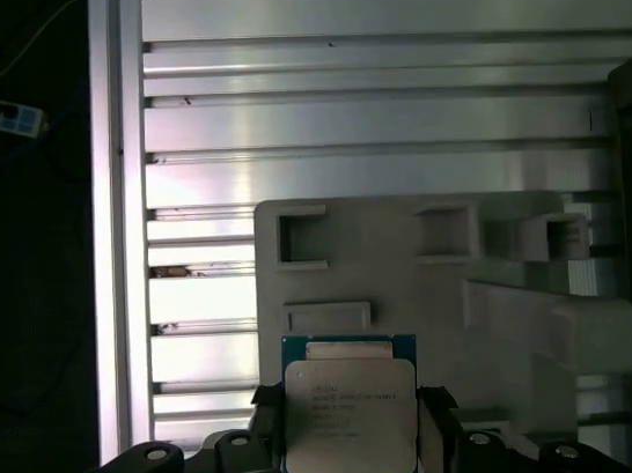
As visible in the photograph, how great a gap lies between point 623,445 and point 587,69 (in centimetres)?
27.2

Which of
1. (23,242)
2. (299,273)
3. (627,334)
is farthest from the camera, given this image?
(23,242)

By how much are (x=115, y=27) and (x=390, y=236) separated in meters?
0.24

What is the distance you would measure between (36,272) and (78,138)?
341 mm

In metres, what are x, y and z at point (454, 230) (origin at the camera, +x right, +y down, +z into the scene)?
(0.093, -0.004, 0.306)

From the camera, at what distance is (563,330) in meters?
0.18

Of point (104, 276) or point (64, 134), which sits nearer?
point (104, 276)

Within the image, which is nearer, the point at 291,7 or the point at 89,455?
the point at 291,7

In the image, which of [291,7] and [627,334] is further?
[291,7]

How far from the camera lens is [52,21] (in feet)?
3.72

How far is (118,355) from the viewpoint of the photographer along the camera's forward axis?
31.6cm

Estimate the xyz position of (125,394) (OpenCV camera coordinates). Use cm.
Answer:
(-13.2, 11.0, 31.9)

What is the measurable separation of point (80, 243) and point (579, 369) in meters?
1.16

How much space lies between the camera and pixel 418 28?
0.33 meters

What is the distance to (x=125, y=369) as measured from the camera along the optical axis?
320mm

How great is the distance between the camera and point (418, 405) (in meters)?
0.14

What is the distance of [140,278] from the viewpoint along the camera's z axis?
317mm

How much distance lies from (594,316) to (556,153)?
0.609ft

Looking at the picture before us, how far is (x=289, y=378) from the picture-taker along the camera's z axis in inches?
5.67

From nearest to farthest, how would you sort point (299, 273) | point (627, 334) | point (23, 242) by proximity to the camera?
point (627, 334), point (299, 273), point (23, 242)

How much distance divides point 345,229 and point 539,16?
0.699 ft

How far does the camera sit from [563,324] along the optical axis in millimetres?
180

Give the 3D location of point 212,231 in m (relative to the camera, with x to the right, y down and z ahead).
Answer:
(-0.072, -0.003, 0.320)
